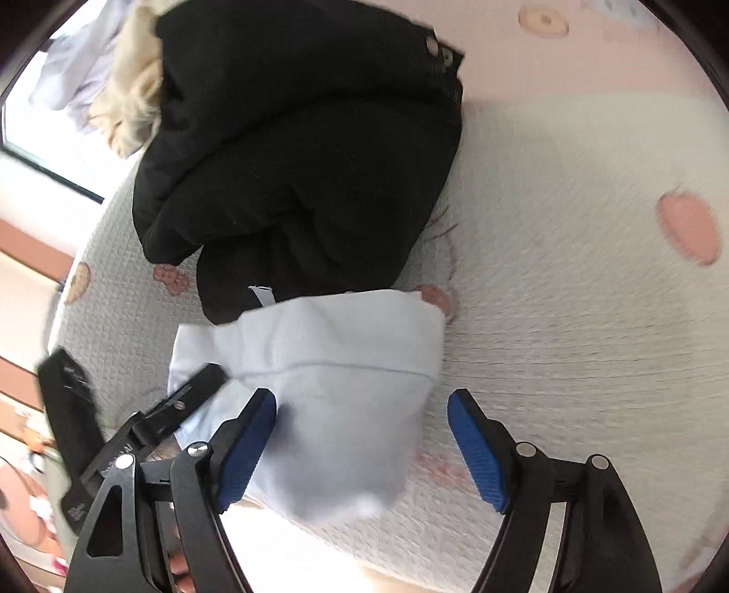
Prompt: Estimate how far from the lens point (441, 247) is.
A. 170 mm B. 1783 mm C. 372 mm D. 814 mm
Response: A

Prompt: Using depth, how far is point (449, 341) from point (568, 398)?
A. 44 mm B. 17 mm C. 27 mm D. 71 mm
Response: D

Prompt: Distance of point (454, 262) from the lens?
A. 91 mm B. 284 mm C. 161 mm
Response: C

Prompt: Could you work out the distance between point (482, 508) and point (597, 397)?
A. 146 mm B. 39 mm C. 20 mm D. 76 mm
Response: D

